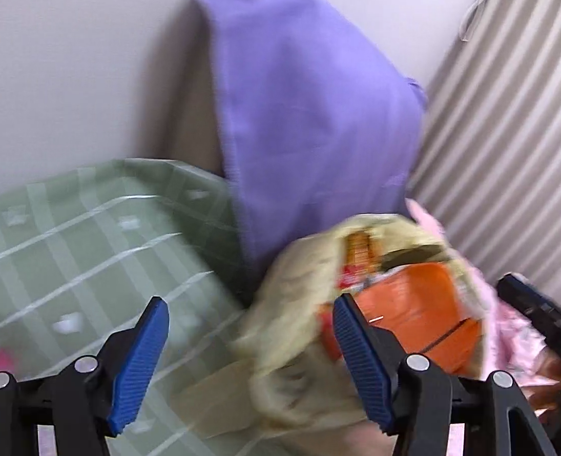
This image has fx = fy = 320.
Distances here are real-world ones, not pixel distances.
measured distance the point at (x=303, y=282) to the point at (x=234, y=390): 10.4 centimeters
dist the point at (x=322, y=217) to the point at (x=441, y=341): 19.8 centimeters
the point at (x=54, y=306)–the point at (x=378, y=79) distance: 45.9 centimeters
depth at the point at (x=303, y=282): 24.1 centimeters
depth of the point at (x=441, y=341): 26.1 centimeters
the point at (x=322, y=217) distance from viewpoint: 37.8 centimeters
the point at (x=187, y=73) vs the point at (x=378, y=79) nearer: the point at (x=187, y=73)
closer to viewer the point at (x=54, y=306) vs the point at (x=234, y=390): the point at (x=54, y=306)
